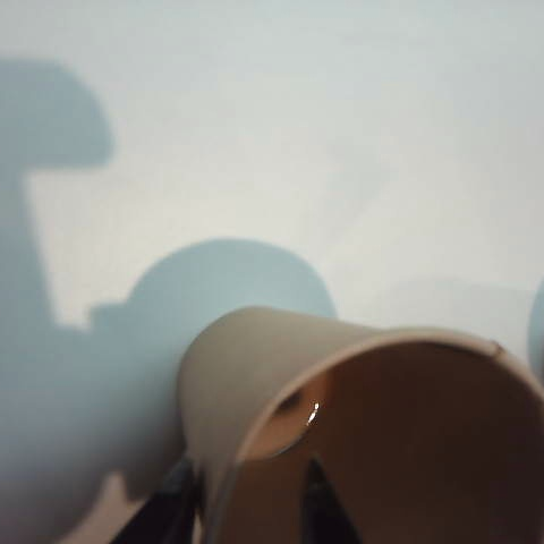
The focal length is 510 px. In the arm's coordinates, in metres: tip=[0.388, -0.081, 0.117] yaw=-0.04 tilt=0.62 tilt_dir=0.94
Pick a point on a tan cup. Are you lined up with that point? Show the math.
Tan cup: at (424, 424)
Going straight down, the gripper lands at: (192, 400)
Error right in the image ≈ 0.059 m
Error up in the image ≈ -0.004 m
Image right, in the arm's axes = (cos(yaw), sin(yaw)) = (cos(-0.04), sin(-0.04)) = (0.999, -0.040)
Image up, in the arm's axes = (-sin(yaw), cos(yaw)) = (0.040, 0.999)
Move = error right × image right + error up × image up = 0.059 × (0.999, -0.040) + (-0.004) × (0.040, 0.999) = (0.059, -0.006) m
New position = tip + move = (0.388, -0.081) + (0.059, -0.006) = (0.447, -0.087) m
Length of the move = √(0.059² + (-0.006)²) = 0.059 m
Lined up (within 0.02 m)? 0.059 ≥ 0.02, so no
